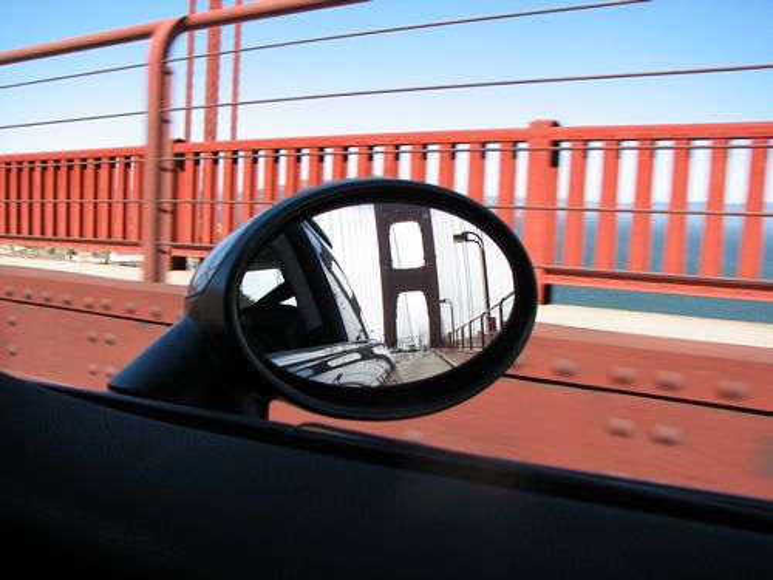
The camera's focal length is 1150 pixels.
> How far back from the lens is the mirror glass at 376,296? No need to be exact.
About 27 in
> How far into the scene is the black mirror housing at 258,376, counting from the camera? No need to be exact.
About 25 in
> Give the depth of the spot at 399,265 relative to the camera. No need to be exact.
About 27 in
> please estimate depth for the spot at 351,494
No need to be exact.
About 20 in
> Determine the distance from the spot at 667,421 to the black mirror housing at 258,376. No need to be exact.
About 13 in
